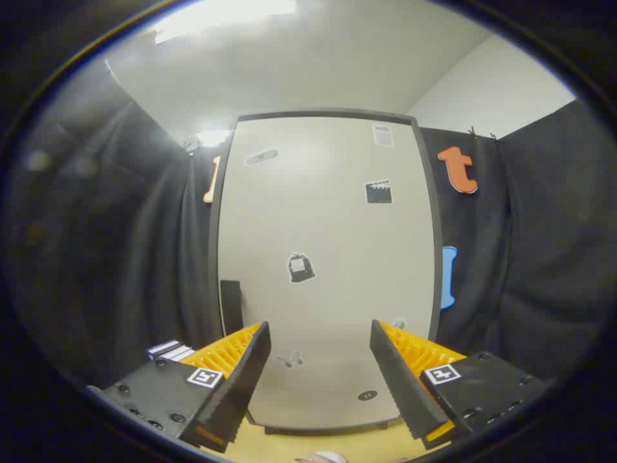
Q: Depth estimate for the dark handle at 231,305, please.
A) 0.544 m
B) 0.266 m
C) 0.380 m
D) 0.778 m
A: B) 0.266 m
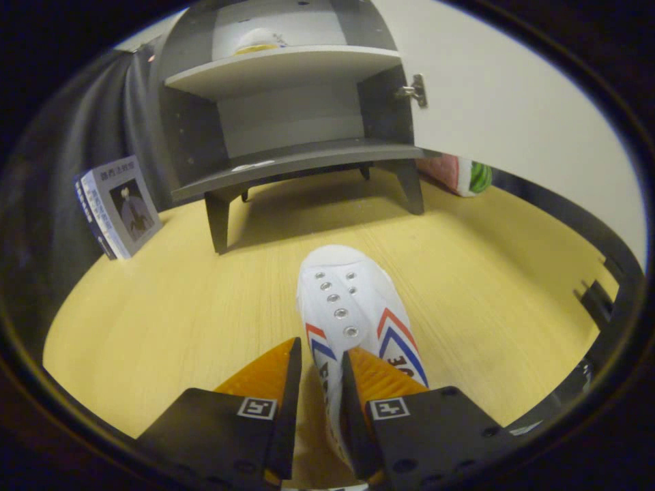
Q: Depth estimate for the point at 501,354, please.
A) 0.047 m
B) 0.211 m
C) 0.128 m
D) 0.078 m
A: C) 0.128 m
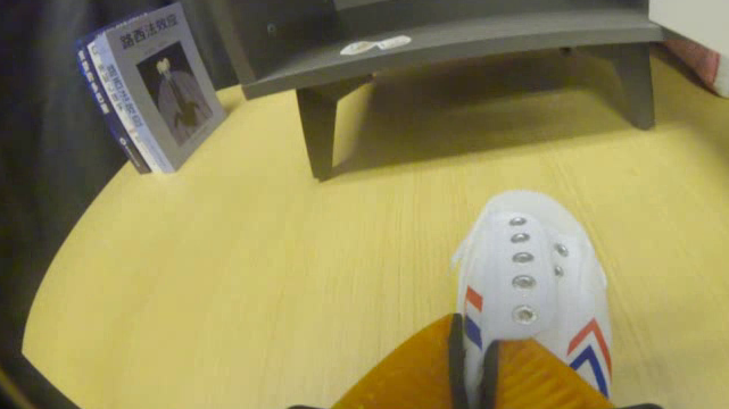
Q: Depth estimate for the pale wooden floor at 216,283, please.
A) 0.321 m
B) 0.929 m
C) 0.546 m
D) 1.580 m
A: A) 0.321 m
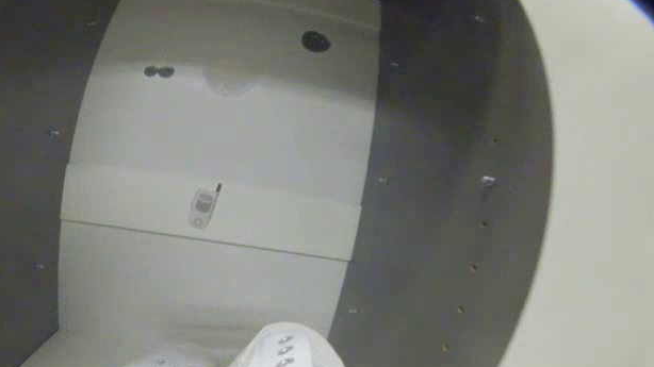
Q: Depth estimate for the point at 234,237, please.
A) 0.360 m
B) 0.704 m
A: A) 0.360 m
